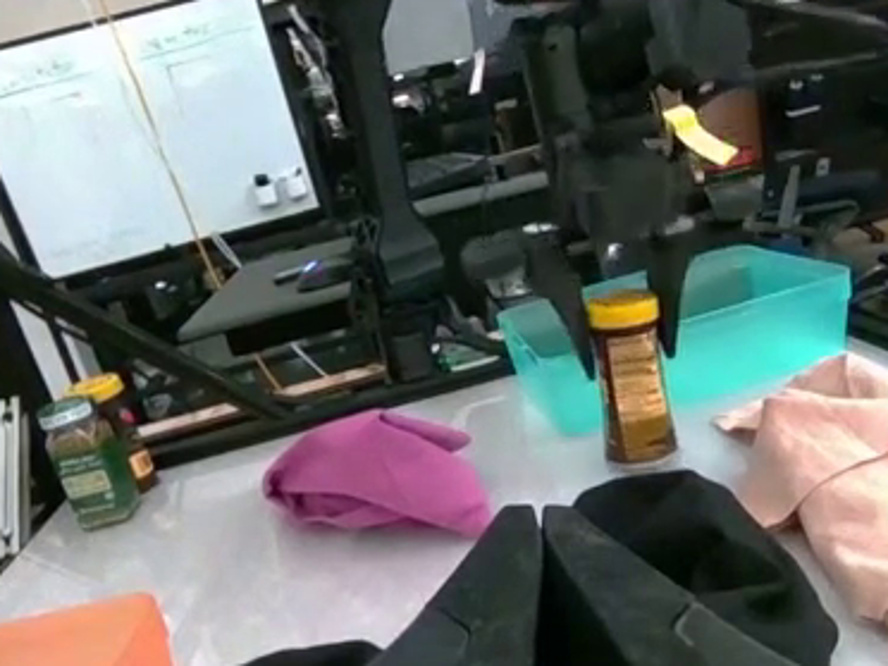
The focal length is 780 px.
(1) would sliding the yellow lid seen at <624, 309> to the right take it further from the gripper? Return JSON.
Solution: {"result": true}
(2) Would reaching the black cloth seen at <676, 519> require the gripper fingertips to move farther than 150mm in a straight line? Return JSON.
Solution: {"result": true}
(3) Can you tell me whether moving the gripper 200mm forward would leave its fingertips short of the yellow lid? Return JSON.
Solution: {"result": true}
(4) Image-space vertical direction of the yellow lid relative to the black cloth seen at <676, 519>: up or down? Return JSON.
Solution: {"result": "up"}
